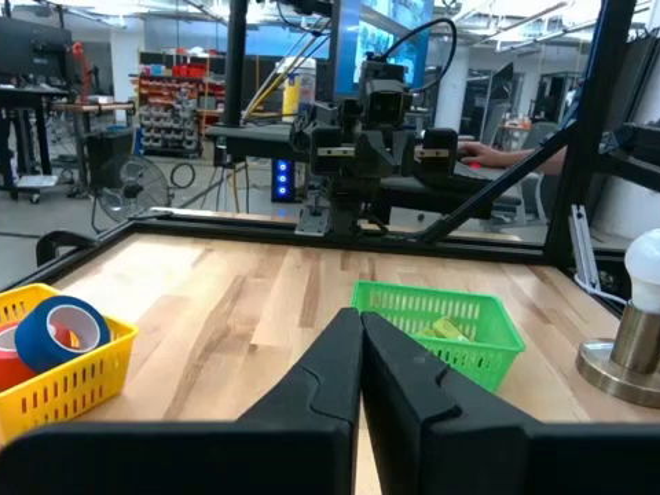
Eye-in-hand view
the spot at pixel (503, 288) vs the spot at pixel (105, 371) nearer camera	spot at pixel (105, 371)
the spot at pixel (129, 90) / the spot at pixel (530, 307) distance (centimeters)	409.4
the spot at pixel (347, 40) camera depth (centimeters)	82.4
farther of the spot at pixel (530, 307) and the spot at pixel (129, 90)	spot at pixel (129, 90)
true distance the spot at pixel (102, 233) to the spot at pixel (503, 288) (centimeters)	61.6
